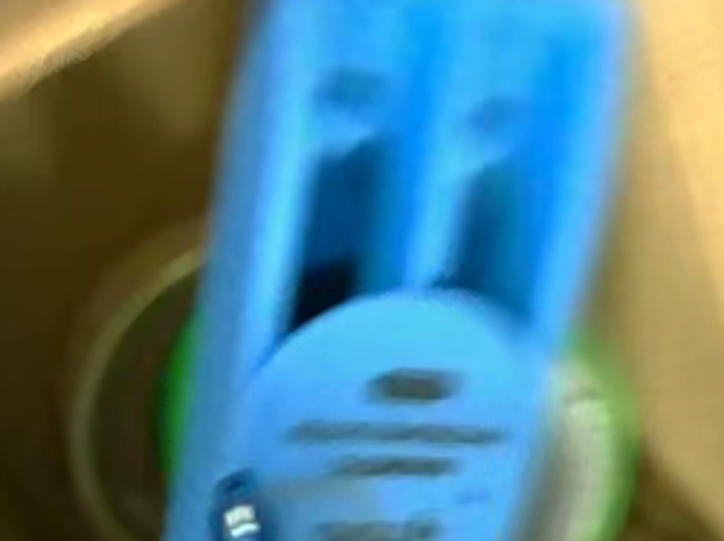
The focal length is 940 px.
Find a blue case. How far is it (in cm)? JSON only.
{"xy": [430, 79], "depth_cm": 13.2}
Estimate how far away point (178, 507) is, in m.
0.152
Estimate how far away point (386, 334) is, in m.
0.137
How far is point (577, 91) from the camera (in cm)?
14.0
